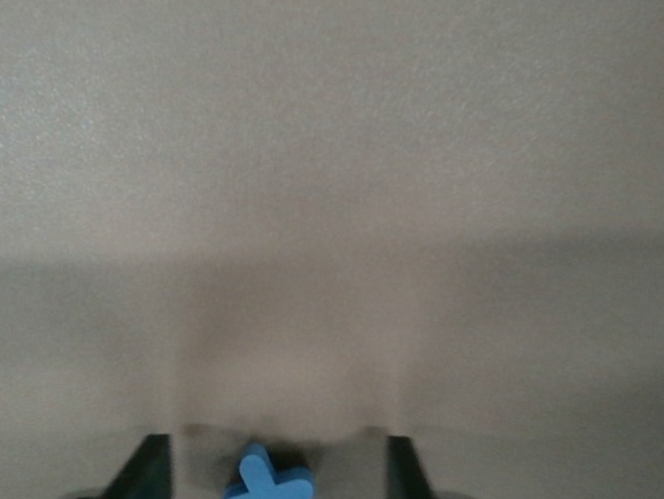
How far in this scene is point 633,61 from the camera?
0.483 feet

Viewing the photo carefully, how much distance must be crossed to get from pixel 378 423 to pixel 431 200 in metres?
0.07

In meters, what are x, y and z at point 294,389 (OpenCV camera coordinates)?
(-0.011, 0.042, 0.153)

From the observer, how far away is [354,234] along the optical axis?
149 mm

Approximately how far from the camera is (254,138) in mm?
146

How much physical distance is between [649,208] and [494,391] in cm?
6.8

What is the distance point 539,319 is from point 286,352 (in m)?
0.07

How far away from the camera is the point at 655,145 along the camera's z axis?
0.491ft

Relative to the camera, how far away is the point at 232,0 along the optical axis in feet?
0.47

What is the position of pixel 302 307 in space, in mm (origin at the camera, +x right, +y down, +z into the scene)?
(-9, 17, 151)

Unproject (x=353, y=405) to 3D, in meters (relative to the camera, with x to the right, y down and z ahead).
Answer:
(0.006, 0.047, 0.154)

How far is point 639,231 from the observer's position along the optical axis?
0.15 m

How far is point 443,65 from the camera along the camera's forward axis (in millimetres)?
146

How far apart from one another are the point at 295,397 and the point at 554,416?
79 millimetres

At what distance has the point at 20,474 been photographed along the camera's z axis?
0.501 feet

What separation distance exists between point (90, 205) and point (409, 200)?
0.09 meters

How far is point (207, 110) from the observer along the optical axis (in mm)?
144

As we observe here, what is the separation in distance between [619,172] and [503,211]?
0.03 m
